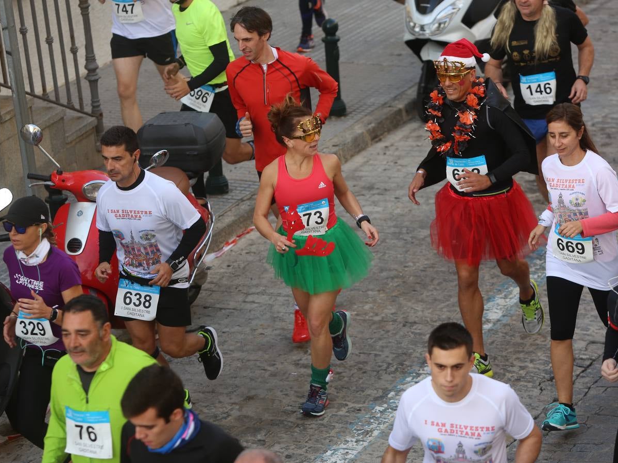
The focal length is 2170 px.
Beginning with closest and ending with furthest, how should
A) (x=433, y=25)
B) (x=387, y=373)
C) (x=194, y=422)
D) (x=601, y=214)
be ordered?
(x=194, y=422), (x=601, y=214), (x=387, y=373), (x=433, y=25)

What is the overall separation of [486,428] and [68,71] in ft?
51.8

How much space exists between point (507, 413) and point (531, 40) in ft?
23.6

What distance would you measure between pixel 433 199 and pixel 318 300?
6.39m

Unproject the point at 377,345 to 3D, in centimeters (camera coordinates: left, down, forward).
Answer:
(-44, 74, 1396)

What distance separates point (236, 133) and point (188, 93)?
662 mm

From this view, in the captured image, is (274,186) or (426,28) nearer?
(274,186)

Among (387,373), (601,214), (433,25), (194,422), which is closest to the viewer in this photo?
(194,422)

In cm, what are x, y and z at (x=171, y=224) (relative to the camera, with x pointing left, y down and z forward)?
(75, -4, 1180)

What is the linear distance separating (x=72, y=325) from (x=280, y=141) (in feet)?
12.7

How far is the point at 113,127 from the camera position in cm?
1155

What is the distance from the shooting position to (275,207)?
15481 millimetres

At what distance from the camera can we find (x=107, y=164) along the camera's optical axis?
1136cm

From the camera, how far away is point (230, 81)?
14.7 m

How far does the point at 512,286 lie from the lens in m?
15.4

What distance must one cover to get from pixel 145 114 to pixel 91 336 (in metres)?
13.1

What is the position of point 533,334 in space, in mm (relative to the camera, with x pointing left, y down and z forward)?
(-1452, 665, 14018)

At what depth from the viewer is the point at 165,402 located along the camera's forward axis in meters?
7.59

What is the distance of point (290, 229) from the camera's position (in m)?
12.3

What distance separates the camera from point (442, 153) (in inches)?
505

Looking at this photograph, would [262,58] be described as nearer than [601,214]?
No

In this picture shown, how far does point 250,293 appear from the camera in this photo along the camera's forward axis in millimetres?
15805

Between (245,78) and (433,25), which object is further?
(433,25)
